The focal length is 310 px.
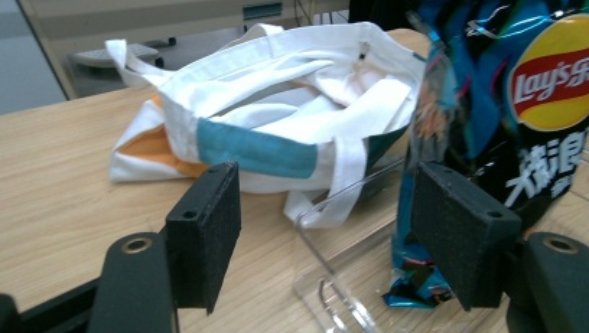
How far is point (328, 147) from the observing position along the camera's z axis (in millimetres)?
235

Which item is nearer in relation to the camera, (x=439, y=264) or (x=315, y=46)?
(x=439, y=264)

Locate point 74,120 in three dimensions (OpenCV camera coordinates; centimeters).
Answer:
(-27.8, -5.8, 39.3)

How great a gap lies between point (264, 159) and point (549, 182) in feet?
0.567

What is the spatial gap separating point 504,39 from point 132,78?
307 millimetres

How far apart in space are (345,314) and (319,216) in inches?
3.07

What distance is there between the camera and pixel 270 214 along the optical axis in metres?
0.293

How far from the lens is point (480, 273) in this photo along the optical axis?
0.232 feet

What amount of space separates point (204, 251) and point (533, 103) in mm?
161

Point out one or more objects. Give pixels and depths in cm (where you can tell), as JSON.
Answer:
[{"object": "clear plastic tray", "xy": [335, 280]}, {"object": "white cloth tote bag", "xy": [277, 107], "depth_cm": 40.0}]

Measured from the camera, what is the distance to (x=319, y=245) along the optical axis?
0.272 m

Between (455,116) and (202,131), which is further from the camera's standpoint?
(202,131)

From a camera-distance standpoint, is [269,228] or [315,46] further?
[315,46]

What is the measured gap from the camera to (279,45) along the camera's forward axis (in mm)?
408

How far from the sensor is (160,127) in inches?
11.99

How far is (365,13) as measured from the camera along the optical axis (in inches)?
59.95

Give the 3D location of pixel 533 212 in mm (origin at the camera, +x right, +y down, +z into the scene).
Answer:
(128, 25, 167)

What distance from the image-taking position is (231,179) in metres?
0.091
